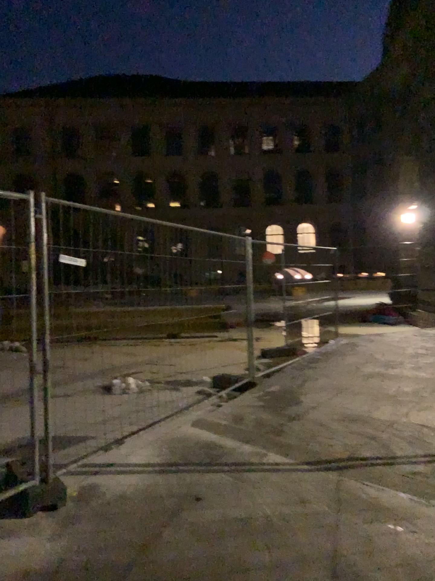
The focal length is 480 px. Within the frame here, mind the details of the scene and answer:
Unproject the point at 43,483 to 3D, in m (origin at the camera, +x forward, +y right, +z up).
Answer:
(2.99, -1.08, -1.23)

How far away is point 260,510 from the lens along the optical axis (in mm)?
2953

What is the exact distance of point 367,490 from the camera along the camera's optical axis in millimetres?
3201

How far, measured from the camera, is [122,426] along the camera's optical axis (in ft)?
12.5

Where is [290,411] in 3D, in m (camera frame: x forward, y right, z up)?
(4.88, 0.74, -1.28)

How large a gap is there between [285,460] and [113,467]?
1.31 metres

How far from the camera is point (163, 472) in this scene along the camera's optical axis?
354cm

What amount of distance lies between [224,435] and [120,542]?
5.86 ft

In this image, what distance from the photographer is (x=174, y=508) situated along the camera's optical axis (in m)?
3.00

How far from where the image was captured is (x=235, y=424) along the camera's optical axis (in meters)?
4.57

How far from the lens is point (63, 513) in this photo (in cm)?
293

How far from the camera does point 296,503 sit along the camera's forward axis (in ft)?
9.95

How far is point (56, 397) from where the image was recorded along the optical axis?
316 cm

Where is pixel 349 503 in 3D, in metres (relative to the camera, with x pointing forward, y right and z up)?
(3.02, 0.83, -1.37)
